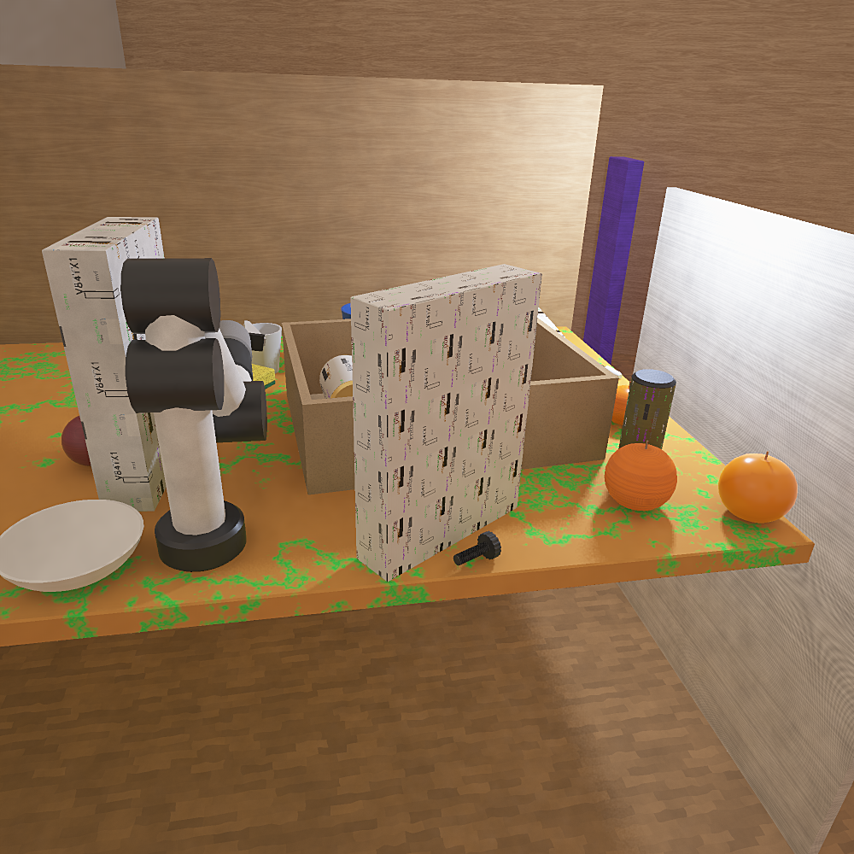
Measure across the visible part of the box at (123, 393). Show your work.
Real size ~ 32.4 cm
Opposite edges: (98, 221), (141, 511)
Size in the image = sqrt((141 - 98)**2 + (511 - 221)**2) = 293 px
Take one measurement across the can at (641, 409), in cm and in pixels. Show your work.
Real size ~ 5.1 cm
Opposite edges: (626, 407), (668, 415)
Size in the image = sqrt((668 - 626)**2 + (415 - 407)**2) = 43 px
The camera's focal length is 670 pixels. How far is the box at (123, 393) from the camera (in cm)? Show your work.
Depth = focal length * real size / size in the image = 670 * 32.4 / 293 = 74.1 cm
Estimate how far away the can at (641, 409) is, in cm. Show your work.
Depth = focal length * real size / size in the image = 670 * 5.1 / 43 = 79.5 cm
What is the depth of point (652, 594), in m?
1.49
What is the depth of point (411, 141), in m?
1.19
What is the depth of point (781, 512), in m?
0.75
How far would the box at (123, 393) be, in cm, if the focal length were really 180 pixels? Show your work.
Depth = focal length * real size / size in the image = 180 * 32.4 / 293 = 19.9 cm
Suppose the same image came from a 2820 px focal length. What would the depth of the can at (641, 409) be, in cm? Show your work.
Depth = focal length * real size / size in the image = 2820 * 5.1 / 43 = 334.5 cm
